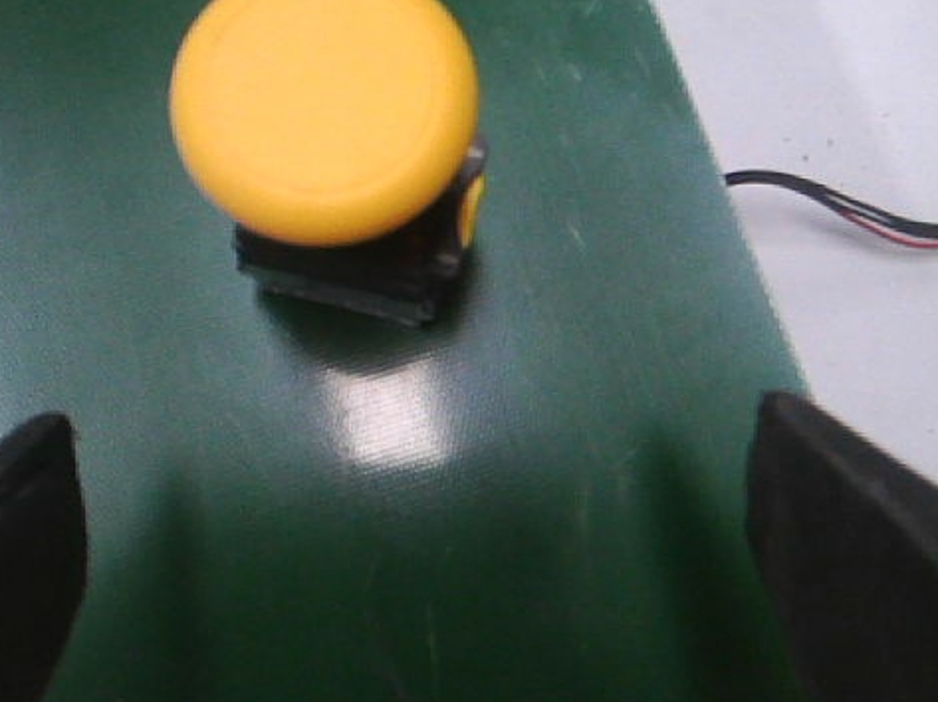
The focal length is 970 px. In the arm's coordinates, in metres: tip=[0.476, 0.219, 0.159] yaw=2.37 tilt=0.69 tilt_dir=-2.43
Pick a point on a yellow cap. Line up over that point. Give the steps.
Yellow cap: at (324, 76)
Spot straight below the gripper: (406, 503)
Gap right in the picture ≈ -0.013 m
Gap up in the picture ≈ 0.048 m
Picture right, in the arm's axes = (cos(yaw), sin(yaw)) = (cos(2.37), sin(2.37)) = (-0.717, 0.697)
Picture up, in the arm's axes = (-sin(yaw), cos(yaw)) = (-0.697, -0.717)
Move = gap right · picture right + gap up · picture up = -0.013 · (-0.717, 0.697) + 0.048 · (-0.697, -0.717) = (-0.024, -0.043) m
Target = tip + move = (0.476, 0.219) + (-0.024, -0.043) = (0.452, 0.176) m
Distance to move = √((-0.024)² + (-0.043)²) = 0.049 m
Already lined up (within 0.02 m)? 0.049 ≥ 0.02, so no
